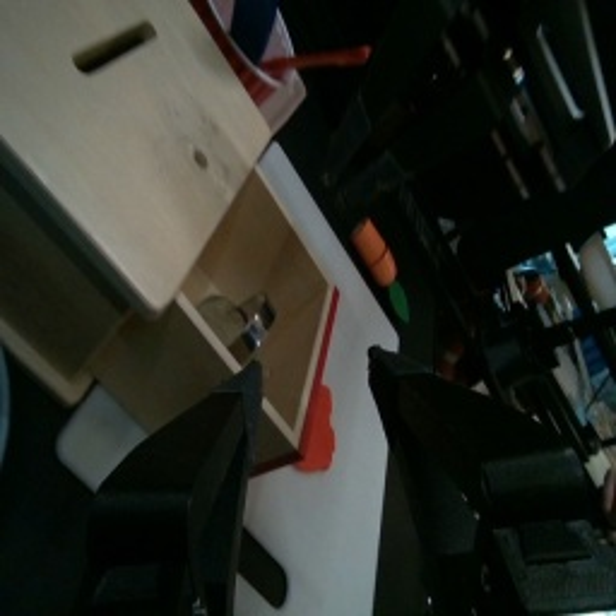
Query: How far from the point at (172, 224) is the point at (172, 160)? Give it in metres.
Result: It comes to 0.027 m.
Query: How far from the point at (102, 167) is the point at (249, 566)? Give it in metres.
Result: It comes to 0.213 m.
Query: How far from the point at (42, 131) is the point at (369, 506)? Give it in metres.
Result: It comes to 0.348 m.
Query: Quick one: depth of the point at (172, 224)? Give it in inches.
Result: About 6.4 in from the camera.
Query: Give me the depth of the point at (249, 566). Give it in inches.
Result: 10.2 in, roughly.
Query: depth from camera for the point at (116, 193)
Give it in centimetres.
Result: The depth is 14.6 cm.
